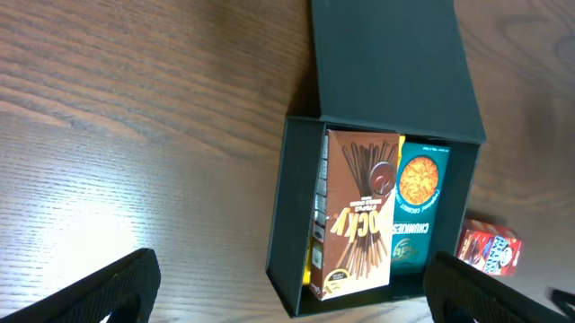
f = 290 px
Bucketing x into two bins where bin 0 is the right half, which does the part of the red carton @ (490, 245) fall in, column 0 or column 1?
Column 0.
With columns numbered from the right edge, is the column shift that would bring the box @ (396, 89) to the centre negative or positive?
Positive.
